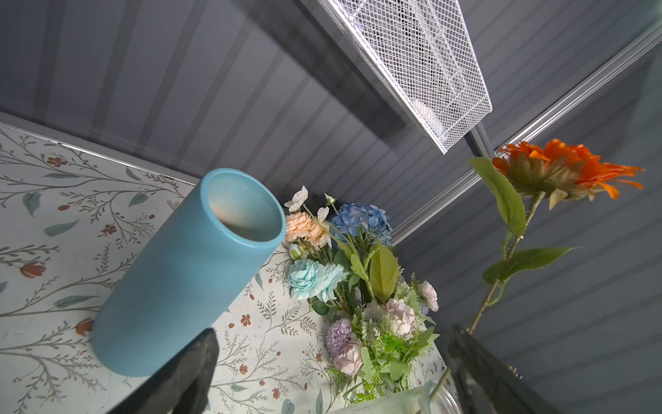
Input: Determine whether the red-orange daisy is within 100 mm of the end-effector fingertips. Answer yes or no.
Output: No.
Input: Do I correct left or right to get aligned with the blue ceramic vase?
Output: For alignment with the blue ceramic vase, the direction of travel is left.
Input: By how much should the gripper move forward to bring its tips level with the blue ceramic vase? [mm]
Output: Moving straight along its axis, the tool tip reaches the level of the blue ceramic vase after 63 mm.
